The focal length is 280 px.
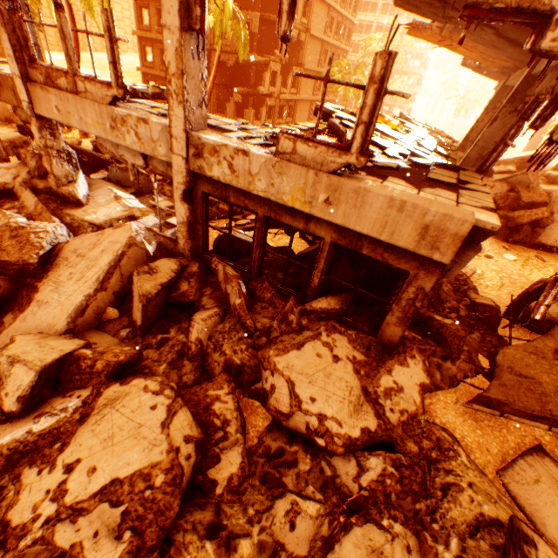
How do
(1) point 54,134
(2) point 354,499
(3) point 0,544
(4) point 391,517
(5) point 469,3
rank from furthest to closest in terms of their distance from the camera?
1. (1) point 54,134
2. (2) point 354,499
3. (4) point 391,517
4. (5) point 469,3
5. (3) point 0,544

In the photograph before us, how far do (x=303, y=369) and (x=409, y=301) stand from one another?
210cm

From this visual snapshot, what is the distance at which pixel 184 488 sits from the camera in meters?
2.84

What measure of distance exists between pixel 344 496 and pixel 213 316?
3.40m

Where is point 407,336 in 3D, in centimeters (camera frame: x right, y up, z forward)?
(256, -114, 556)

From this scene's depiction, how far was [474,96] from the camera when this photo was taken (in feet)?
186

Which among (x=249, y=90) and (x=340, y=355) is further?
(x=249, y=90)

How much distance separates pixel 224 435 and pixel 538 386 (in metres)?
4.88

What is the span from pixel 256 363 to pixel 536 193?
14810 mm

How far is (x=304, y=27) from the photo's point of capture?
3028 centimetres

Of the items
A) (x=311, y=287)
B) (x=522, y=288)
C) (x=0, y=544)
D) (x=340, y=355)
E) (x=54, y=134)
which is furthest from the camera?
(x=522, y=288)

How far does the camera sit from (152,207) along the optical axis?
917cm

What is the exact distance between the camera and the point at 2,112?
581 inches

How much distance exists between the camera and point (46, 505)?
106 inches

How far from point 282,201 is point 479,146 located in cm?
606

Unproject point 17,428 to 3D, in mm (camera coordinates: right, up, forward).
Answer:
(-3327, -1905, 3555)

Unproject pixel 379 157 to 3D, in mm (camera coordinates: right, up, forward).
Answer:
(2256, 2725, 6250)

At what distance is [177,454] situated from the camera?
2.88 m

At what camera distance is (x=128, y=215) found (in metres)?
8.04

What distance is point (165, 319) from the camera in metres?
5.88

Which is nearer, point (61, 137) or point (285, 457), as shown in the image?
point (285, 457)

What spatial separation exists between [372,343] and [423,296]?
1.35 metres

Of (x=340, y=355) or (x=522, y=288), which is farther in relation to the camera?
(x=522, y=288)
